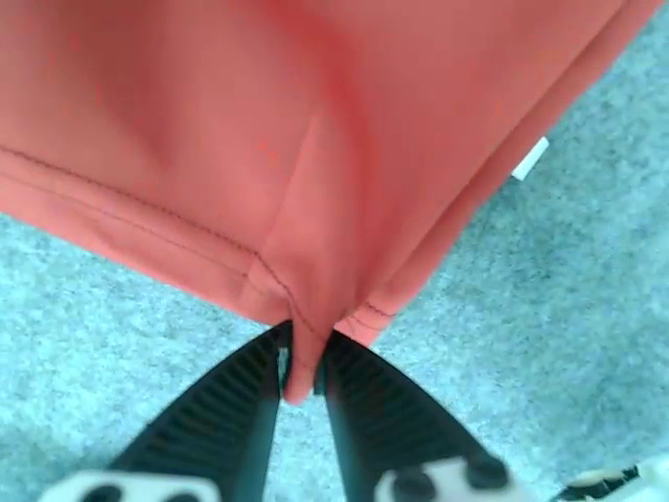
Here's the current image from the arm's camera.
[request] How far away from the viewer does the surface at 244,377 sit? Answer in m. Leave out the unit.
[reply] 0.106
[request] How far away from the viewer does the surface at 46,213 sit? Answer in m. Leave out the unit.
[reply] 0.131
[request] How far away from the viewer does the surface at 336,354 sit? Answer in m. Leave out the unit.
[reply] 0.120
